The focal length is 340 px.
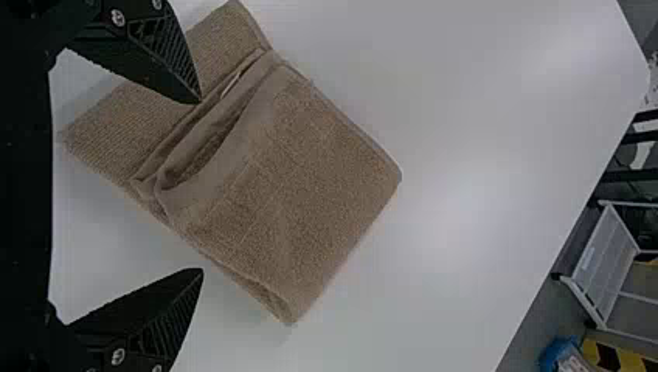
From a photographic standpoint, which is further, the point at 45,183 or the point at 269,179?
the point at 269,179

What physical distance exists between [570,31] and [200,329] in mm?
638

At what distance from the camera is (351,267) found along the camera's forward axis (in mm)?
332

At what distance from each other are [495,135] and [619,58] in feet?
1.15

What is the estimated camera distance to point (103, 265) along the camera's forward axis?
247 mm

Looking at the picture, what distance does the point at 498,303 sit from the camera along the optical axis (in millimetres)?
416

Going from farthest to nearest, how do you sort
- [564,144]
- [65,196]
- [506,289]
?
[564,144] > [506,289] > [65,196]

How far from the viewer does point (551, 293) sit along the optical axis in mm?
1713

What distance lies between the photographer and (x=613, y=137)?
0.55m

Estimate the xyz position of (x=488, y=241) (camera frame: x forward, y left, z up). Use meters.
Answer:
(0.414, -0.190, -0.070)

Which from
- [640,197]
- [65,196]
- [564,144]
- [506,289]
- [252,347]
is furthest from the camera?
[640,197]

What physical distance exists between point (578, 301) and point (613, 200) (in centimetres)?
66.9

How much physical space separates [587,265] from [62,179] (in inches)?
84.22

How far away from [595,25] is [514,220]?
37.7cm

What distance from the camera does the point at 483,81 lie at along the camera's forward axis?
42.6cm

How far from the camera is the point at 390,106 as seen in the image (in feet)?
1.19

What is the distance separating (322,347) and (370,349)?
5.4 cm

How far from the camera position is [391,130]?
14.25 inches

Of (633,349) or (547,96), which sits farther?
(633,349)

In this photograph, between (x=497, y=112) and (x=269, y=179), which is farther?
(x=497, y=112)

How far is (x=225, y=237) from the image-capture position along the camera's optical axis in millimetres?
262

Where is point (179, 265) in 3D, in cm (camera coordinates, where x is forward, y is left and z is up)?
(26.9, 12.4, -6.5)

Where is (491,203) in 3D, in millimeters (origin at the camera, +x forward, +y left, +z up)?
(419, -196, -24)
